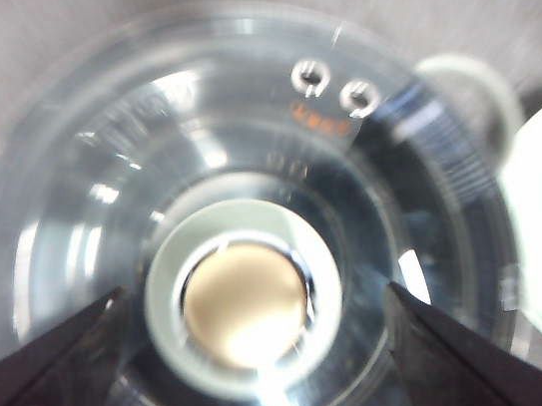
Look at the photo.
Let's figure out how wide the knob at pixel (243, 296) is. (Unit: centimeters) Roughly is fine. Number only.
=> 4
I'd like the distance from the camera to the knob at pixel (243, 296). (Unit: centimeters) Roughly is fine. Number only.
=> 14
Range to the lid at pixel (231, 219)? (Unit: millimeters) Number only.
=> 152
